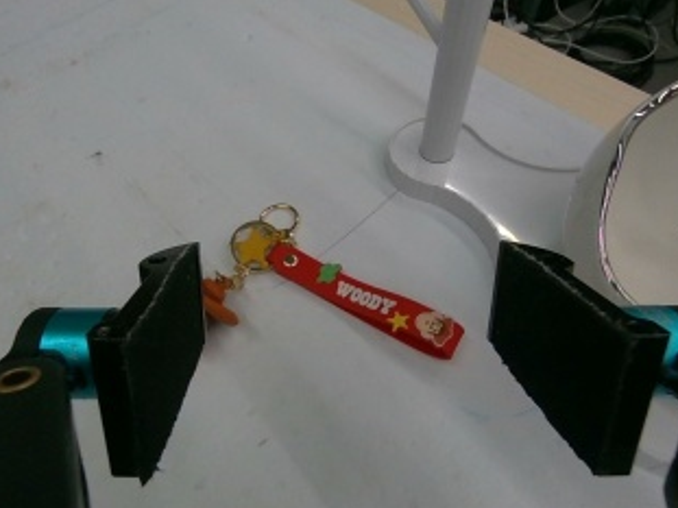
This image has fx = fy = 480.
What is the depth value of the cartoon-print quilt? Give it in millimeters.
no cartoon-print quilt in view

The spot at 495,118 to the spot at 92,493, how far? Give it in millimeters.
307 millimetres

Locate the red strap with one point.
365,301

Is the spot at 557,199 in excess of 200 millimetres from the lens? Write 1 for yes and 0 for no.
1

